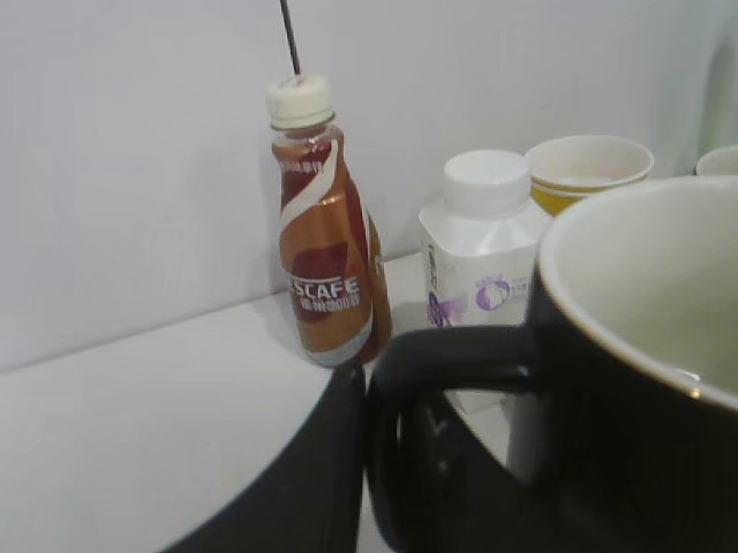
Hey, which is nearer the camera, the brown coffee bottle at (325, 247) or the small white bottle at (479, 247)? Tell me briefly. The small white bottle, I think.
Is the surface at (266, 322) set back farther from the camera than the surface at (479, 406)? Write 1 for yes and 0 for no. 1
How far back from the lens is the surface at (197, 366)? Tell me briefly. Roughly 0.352m from the viewpoint.
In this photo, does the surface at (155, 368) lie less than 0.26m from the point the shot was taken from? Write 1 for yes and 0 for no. 0
